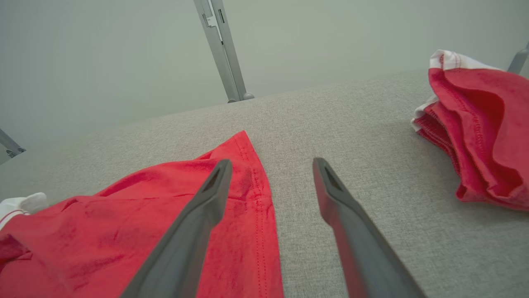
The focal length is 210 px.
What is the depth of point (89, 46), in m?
0.620
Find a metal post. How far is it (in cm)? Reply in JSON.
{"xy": [219, 50], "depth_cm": 63.9}
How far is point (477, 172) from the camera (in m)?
0.148
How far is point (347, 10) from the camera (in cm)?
57.3
